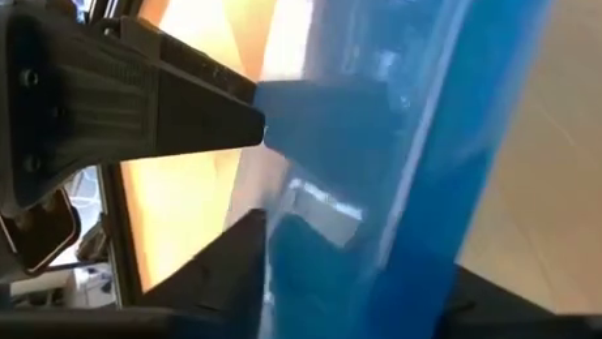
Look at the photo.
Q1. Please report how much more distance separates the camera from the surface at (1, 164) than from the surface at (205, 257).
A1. 3.8 centimetres.

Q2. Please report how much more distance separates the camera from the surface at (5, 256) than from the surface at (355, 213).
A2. 6.4 centimetres.

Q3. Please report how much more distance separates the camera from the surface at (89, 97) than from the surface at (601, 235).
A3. 2.2 centimetres.

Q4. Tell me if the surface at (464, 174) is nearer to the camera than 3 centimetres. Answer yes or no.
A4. No.

